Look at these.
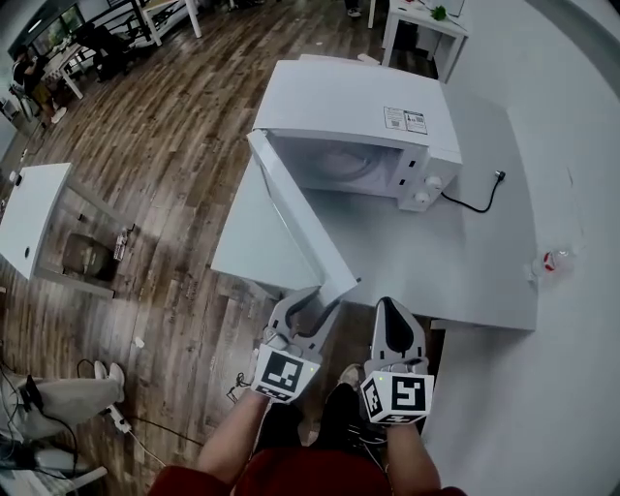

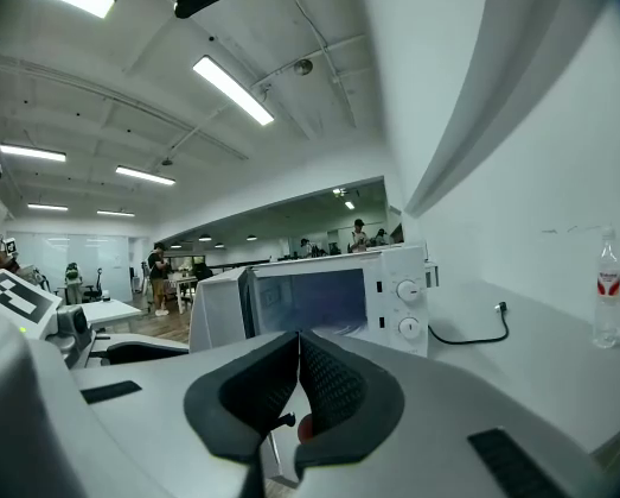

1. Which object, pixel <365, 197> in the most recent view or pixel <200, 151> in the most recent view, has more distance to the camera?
Pixel <365, 197> in the most recent view.
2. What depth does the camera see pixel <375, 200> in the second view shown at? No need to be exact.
4.7 metres.
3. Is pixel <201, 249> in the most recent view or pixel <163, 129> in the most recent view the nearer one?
Pixel <163, 129> in the most recent view.
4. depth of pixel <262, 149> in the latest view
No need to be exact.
3.3 metres.
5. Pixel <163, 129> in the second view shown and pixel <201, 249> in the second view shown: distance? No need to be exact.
3.6 metres.
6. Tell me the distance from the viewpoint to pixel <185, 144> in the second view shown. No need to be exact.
2.7 metres.
